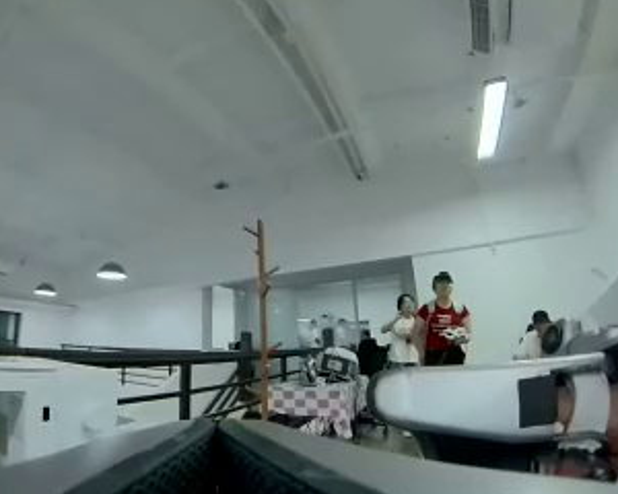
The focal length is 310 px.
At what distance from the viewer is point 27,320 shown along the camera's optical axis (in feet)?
14.337

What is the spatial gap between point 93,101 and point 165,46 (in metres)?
1.093

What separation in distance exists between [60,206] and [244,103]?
3727 millimetres

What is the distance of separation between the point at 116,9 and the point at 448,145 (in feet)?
13.549

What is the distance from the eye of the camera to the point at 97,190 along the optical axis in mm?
4152

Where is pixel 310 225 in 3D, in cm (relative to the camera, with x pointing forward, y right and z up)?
(483.5, 2.3, 32.9)

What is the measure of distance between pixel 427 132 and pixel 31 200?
604.1 cm

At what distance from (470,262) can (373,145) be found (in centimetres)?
194.6

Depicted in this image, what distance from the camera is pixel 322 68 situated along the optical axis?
273.8 cm

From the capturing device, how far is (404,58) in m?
2.849

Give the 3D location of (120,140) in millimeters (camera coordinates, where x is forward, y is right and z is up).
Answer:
(3369, -2294, 1417)

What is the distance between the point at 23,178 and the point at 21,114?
146.5 cm

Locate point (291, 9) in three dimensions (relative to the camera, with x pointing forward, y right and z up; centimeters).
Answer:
(212.9, -2.8, 181.0)

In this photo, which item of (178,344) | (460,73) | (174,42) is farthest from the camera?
(178,344)

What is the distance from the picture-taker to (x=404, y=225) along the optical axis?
4.448 metres

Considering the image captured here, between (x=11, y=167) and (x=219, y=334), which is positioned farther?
(x=219, y=334)

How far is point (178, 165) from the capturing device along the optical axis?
409.2 cm

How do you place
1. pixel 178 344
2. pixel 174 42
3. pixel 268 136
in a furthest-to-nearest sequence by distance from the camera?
pixel 178 344
pixel 268 136
pixel 174 42

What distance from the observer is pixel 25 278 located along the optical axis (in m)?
4.505

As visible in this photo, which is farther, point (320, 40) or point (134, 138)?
point (134, 138)

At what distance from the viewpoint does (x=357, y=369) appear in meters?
2.641

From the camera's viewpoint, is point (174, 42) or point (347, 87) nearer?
point (174, 42)

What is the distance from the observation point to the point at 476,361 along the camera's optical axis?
12.391 feet
